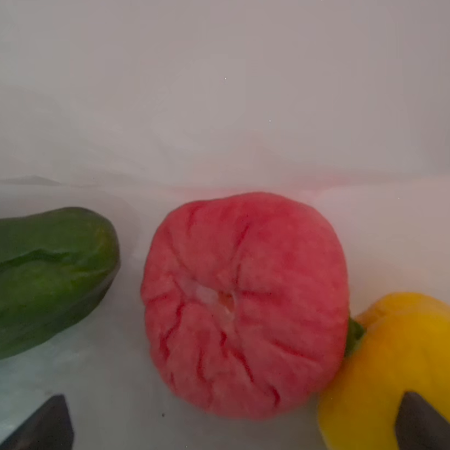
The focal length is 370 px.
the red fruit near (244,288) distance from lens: 10.7 cm.
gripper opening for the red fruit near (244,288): 6.2 cm.
